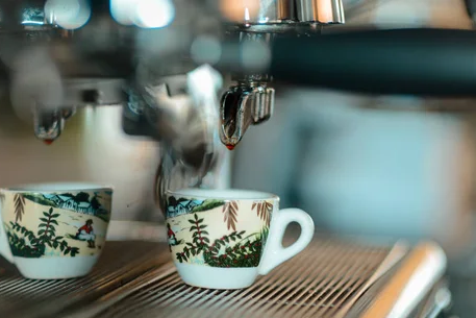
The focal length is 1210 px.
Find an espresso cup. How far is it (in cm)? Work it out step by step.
Position in the image: (230, 236)
Edge pixels: (168, 236), (312, 235)
Size in the image = sqrt((312 - 168)^2 + (236 - 235)^2) = 144 px
Physical size ≈ 7.8 cm
Distance = focal length * physical size / size in the image = 1210 * 7.8 / 144 = 65.5 cm
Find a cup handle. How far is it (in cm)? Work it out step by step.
Position in the image: (277, 238)
Edge pixels: (260, 274), (304, 212)
Size in the image = sqrt((304 - 260)^2 + (274 - 212)^2) = 76 px
Physical size ≈ 4.2 cm
Distance = focal length * physical size / size in the image = 1210 * 4.2 / 76 = 66.9 cm
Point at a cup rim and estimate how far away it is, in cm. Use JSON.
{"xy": [55, 188], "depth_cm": 70.4}
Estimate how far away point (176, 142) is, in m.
0.844
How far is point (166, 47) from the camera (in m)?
0.850
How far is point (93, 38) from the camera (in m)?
0.780
